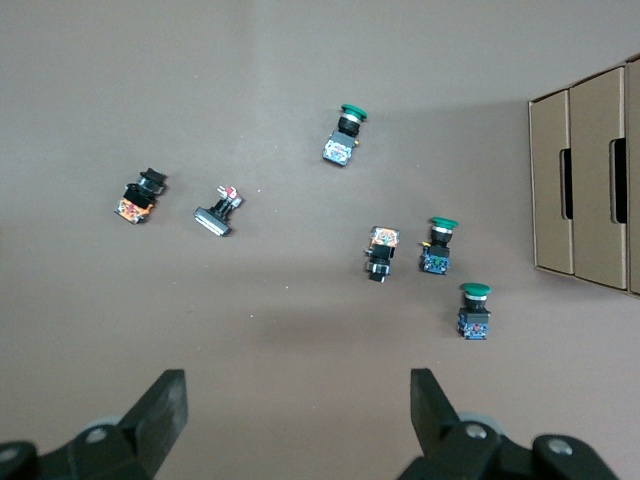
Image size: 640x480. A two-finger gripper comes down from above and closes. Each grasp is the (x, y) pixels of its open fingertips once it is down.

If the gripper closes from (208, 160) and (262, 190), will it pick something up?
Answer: No

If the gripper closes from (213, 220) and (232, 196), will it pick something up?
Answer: No

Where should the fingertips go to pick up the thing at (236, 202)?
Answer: [[199, 227], [243, 191]]

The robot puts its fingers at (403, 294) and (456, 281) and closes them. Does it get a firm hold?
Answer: No

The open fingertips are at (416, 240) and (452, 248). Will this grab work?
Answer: Yes

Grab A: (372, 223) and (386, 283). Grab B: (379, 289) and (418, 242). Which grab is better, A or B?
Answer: A

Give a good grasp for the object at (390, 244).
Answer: [[361, 252], [398, 258]]

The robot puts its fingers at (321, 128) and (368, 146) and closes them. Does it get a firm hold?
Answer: Yes

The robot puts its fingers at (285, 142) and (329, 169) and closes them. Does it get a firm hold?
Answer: No

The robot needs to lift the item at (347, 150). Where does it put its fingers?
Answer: [[326, 128], [364, 145]]

